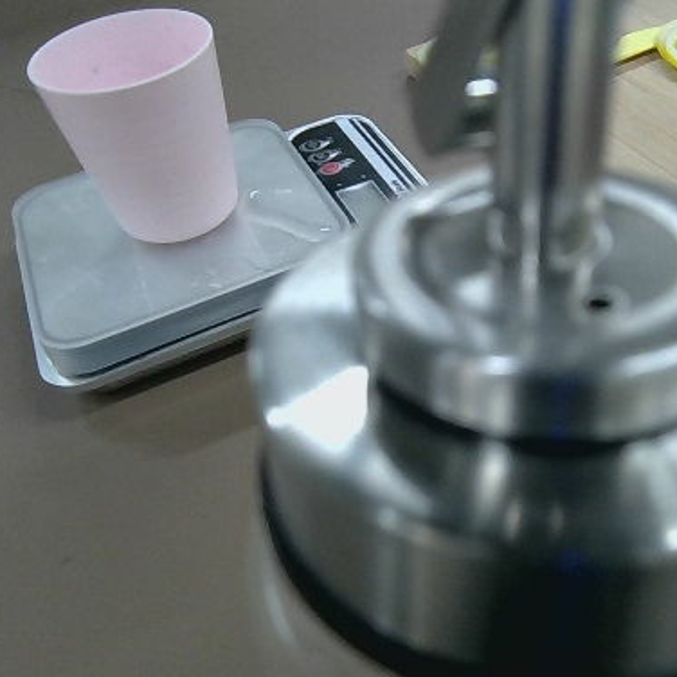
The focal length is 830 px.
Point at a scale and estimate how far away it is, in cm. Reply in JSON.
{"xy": [121, 306], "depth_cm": 36.3}
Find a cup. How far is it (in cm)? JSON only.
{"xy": [130, 89], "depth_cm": 32.1}
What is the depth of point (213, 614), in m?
0.29
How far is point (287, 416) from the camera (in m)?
0.18
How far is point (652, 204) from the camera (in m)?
0.20
